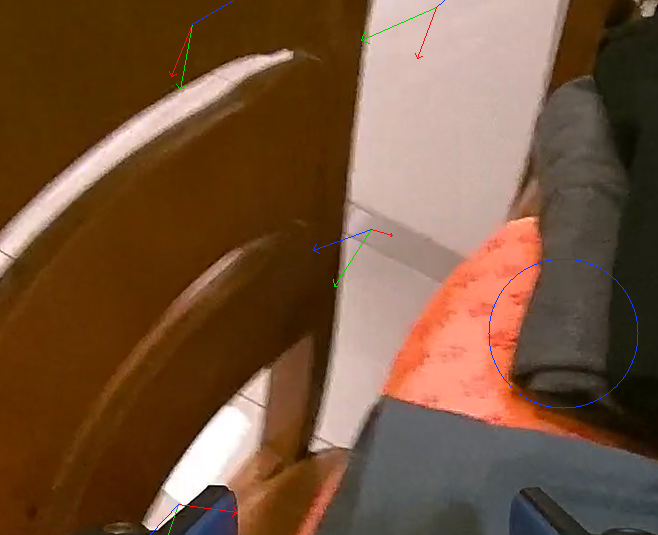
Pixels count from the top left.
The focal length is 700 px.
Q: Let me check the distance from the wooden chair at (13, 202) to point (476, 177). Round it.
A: Approximately 110 cm.
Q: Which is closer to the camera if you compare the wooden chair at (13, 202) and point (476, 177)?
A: It looks like the wooden chair at (13, 202) is nearer.
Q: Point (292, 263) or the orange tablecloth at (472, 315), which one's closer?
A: The closer one is the orange tablecloth at (472, 315).
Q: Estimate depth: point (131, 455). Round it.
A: Around 36 cm.
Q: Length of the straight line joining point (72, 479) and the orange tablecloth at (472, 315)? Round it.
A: My estimate is 20 cm.
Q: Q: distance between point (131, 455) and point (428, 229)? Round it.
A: Best guess: 108 cm.
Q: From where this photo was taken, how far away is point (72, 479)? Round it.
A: Around 30 cm.
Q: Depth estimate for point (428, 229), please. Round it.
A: Roughly 138 cm.
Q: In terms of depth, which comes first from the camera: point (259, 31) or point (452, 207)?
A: The closer one is point (259, 31).
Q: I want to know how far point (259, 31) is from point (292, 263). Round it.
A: 17 cm or so.
